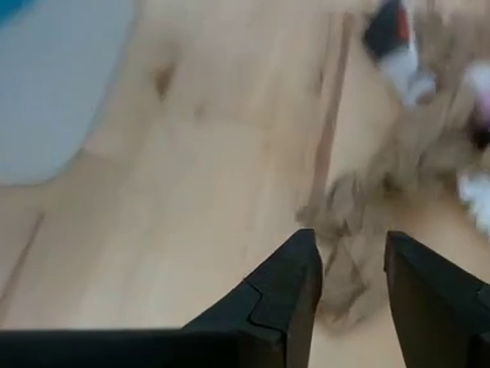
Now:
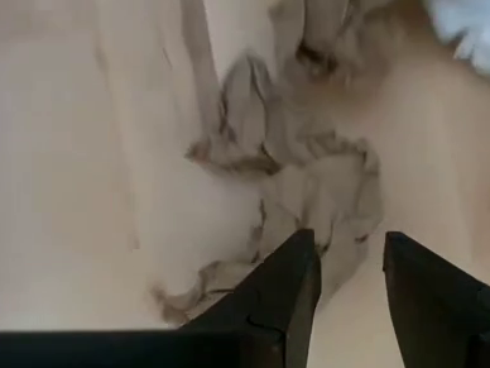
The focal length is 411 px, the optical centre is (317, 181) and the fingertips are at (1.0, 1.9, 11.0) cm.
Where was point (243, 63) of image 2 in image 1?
[351, 175]
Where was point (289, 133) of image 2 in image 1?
[364, 219]
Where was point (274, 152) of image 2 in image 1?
[351, 227]
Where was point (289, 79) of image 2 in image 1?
[371, 194]
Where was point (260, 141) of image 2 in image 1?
[346, 217]
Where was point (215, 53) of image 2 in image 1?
[330, 169]
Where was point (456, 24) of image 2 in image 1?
[471, 193]
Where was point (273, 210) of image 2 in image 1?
[341, 256]
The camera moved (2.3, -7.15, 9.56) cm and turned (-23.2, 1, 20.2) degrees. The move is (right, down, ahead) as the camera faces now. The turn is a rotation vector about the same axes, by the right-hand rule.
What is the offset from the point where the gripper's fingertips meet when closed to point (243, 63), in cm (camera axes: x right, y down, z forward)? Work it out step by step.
Same point in image 1: (351, 175)
Lens distortion: small
Corrected for the turn = (351, 175) rotated by (23.2, -1, -20.2) degrees = (311, -10)
Parallax in y = -10 − 63 = -73 px
Pixels from centre = -10 − 181 = -191 px
Depth = (focal length × move down − pixels from centre × move ahead) ÷ parallax = (411 × (-7.15) − (-191) × 9.56) ÷ (-73) = (-2938.65 − (-1825.96)) ÷ (-73) = -1112.69 ÷ (-73) = 15.2 cm
Right of the camera = (x − centre x) × depth ÷ focal length = (243 − 317) × 15.2 ÷ 411 = -2.7 cm
Down from the camera = (y − centre y) × depth ÷ focal length = (63 − 181) × 15.2 ÷ 411 = -4.4 cm
Offset = (right, down, depth) − fingertips = (-2.7, -4.4, 15.2) − (1.0, 1.9, 11.0) = (-3.7, -6.3, 4.2) cm
If I closed now, would that point be between the fingertips? no
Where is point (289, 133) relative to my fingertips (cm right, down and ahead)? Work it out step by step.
Same point in image 1: (364, 219)
Lens distortion: small
Corrected for the turn = (364, 219) rotated by (23.2, -1, -20.2) degrees = (339, 33)
Parallax in y = 33 − 133 = -100 px
Pixels from centre = 33 − 181 = -148 px
Depth = (focal length × move down − pixels from centre × move ahead) ÷ parallax = (411 × (-7.15) − (-148) × 9.56) ÷ (-100) = (-2938.65 − (-1414.88)) ÷ (-100) = -1523.77 ÷ (-100) = 15.2 cm
Right of the camera = (x − centre x) × depth ÷ focal length = (289 − 317) × 15.2 ÷ 411 = -1.0 cm
Down from the camera = (y − centre y) × depth ÷ focal length = (133 − 181) × 15.2 ÷ 411 = -1.8 cm
Offset = (right, down, depth) − fingertips = (-1.0, -1.8, 15.2) − (1.0, 1.9, 11.0) = (-2.0, -3.7, 4.2) cm
If I closed now, would that point be between the fingertips? no
